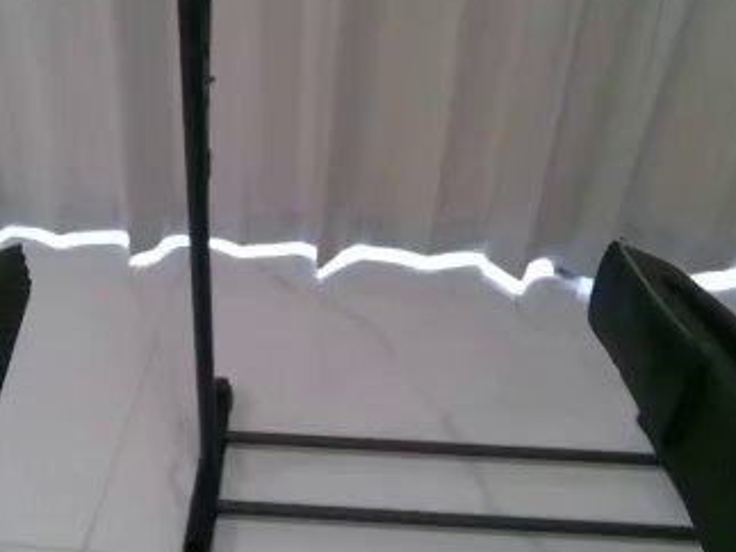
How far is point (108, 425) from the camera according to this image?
1134 millimetres

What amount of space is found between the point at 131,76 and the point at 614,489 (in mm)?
1114

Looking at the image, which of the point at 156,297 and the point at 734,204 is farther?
the point at 734,204

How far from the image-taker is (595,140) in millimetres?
1560

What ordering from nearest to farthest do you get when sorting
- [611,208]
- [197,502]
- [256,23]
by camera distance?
1. [197,502]
2. [256,23]
3. [611,208]

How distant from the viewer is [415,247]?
1689 mm

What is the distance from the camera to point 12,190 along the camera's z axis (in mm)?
1561

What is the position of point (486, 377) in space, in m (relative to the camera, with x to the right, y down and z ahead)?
(0.205, 0.182, 1.370)

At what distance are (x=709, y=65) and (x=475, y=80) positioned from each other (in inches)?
16.97

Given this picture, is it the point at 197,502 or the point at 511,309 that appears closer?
the point at 197,502

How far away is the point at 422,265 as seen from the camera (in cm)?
168.4

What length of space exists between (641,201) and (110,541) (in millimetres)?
1266

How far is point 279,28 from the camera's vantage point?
141.6 cm

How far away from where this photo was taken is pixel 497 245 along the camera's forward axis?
166.3 centimetres

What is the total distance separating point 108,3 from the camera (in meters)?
1.32

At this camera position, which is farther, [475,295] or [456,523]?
[475,295]

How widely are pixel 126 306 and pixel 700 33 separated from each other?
1.20m

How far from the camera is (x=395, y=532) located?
1028 mm

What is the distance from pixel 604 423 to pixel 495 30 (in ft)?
2.43

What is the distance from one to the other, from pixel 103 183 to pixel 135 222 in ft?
0.37

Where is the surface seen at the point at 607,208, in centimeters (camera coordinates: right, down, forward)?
(47.8, -13.6, 160.6)

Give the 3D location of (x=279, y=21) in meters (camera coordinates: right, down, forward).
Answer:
(-0.171, -0.483, 1.408)

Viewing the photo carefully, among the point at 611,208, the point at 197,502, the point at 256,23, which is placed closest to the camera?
the point at 197,502
